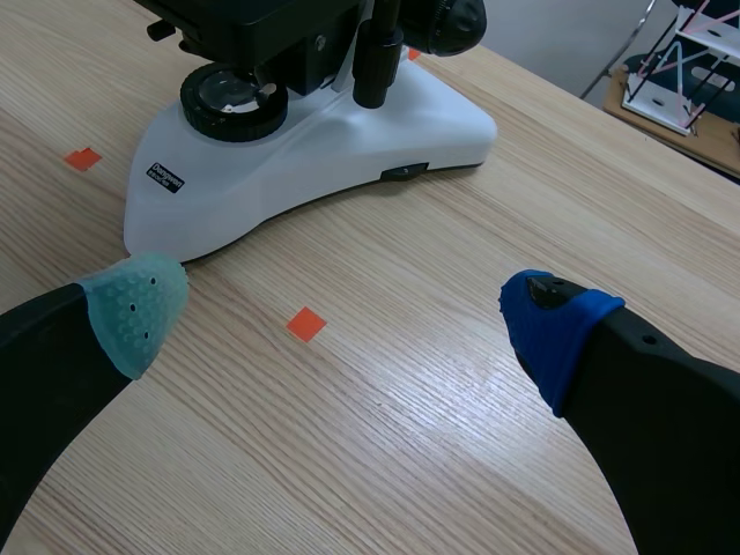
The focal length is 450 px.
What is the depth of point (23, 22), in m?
0.40
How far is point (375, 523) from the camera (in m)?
0.25
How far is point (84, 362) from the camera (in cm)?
8.8
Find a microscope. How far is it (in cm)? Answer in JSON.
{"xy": [309, 106], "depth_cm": 30.0}
